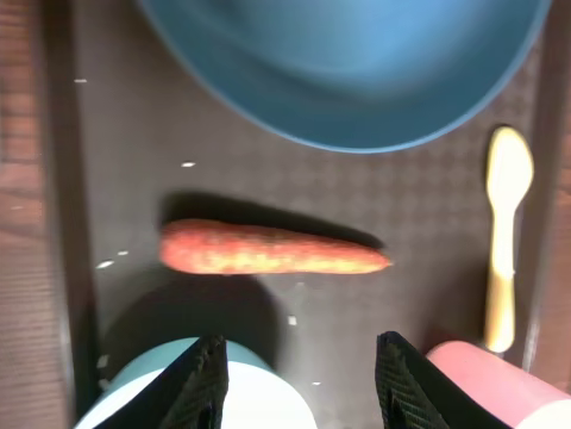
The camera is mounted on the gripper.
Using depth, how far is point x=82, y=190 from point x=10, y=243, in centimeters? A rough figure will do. About 4 cm.
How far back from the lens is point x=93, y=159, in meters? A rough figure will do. Maybe 0.19 m.
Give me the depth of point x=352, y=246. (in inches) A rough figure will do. Approximately 9 in.
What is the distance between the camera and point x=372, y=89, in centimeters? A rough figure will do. 21 cm, roughly.
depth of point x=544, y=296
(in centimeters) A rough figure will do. It's roughly 29 cm from the lens.
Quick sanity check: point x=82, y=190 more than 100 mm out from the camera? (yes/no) Yes.
